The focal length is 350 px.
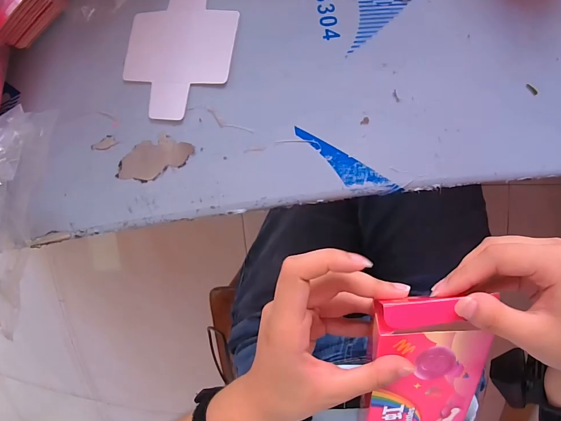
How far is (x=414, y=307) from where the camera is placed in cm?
17.2

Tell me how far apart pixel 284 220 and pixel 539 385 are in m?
0.33

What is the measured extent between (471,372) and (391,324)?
0.226 ft

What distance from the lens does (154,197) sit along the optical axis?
28.5 centimetres

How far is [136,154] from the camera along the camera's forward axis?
28.1cm

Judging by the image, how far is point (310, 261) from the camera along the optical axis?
17.4cm

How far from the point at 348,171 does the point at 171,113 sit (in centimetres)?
14.8

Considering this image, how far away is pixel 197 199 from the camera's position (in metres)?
0.28

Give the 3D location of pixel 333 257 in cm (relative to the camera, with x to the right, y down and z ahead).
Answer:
(2.6, 2.4, 17.4)

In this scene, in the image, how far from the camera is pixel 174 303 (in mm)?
1002

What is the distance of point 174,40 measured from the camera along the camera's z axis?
0.26 metres

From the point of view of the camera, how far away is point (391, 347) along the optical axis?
179 mm

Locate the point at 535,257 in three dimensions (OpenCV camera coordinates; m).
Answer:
(0.131, 0.022, 0.145)

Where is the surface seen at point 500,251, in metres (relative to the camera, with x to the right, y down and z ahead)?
(0.114, 0.019, 0.156)

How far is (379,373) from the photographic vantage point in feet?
0.56

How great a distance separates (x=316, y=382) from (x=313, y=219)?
24.4 centimetres
